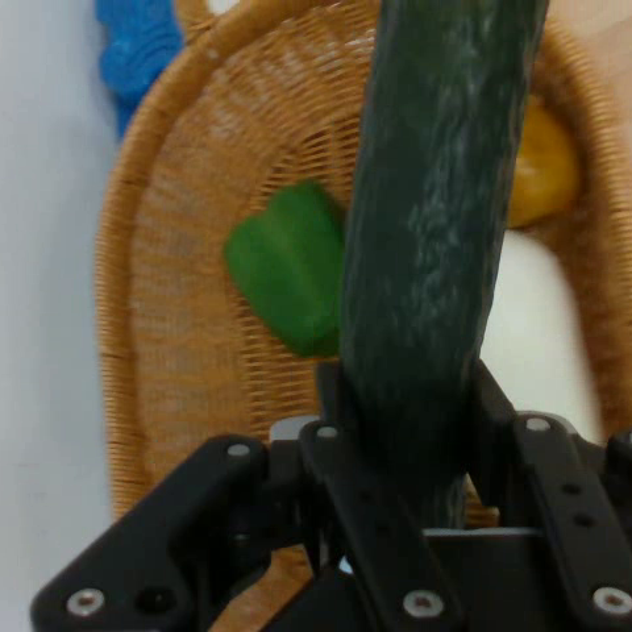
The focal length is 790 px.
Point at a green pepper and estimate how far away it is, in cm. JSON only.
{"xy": [291, 267], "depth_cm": 38.1}
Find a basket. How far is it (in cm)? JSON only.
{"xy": [159, 317], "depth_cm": 45.1}
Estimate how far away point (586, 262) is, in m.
0.36
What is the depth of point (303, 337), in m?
0.39
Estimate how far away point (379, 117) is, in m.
0.15
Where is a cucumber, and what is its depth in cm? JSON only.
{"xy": [436, 224], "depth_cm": 15.3}
